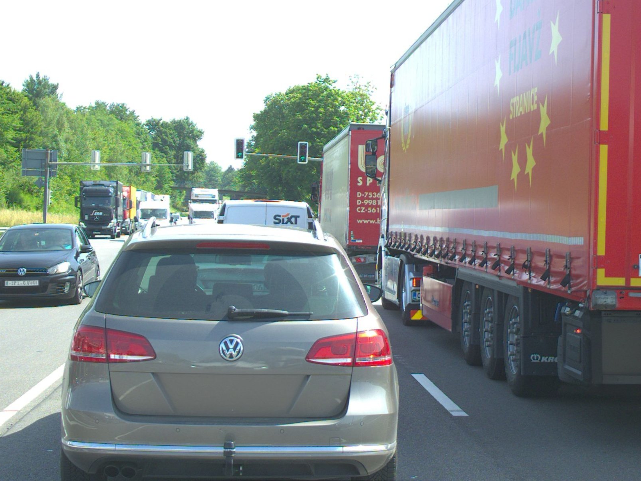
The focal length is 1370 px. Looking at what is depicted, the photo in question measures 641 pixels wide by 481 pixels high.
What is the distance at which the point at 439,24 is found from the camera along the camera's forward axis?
17203mm

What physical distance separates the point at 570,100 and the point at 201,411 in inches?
181

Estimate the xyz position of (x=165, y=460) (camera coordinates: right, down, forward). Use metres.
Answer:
(-0.72, 1.01, 6.33)

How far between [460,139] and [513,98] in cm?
309

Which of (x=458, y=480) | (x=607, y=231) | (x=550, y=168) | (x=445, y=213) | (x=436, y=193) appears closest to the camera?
(x=458, y=480)

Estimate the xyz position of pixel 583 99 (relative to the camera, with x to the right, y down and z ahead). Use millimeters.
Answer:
(1807, -967, 9484)

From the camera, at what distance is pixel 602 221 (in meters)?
8.87

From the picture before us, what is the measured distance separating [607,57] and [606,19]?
25 centimetres

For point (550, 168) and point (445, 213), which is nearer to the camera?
point (550, 168)

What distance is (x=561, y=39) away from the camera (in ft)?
33.0

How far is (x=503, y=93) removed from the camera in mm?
12684

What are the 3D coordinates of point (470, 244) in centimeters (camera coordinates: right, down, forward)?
(161, 4, 1476)

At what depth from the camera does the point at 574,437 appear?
30.8 ft

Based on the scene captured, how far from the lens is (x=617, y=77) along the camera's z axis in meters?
8.76

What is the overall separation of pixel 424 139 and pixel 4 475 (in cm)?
1189

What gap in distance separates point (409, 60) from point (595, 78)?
481 inches

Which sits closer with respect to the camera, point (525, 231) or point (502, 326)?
point (525, 231)

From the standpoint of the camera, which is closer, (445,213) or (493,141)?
(493,141)

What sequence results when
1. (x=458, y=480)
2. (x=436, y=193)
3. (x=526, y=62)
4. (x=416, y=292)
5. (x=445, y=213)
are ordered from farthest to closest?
(x=416, y=292) > (x=436, y=193) > (x=445, y=213) > (x=526, y=62) > (x=458, y=480)

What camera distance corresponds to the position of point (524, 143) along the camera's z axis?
1162cm

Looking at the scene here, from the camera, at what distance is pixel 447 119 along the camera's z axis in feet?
54.7

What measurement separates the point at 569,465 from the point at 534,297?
267 centimetres

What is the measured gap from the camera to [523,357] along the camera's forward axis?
12.0 meters
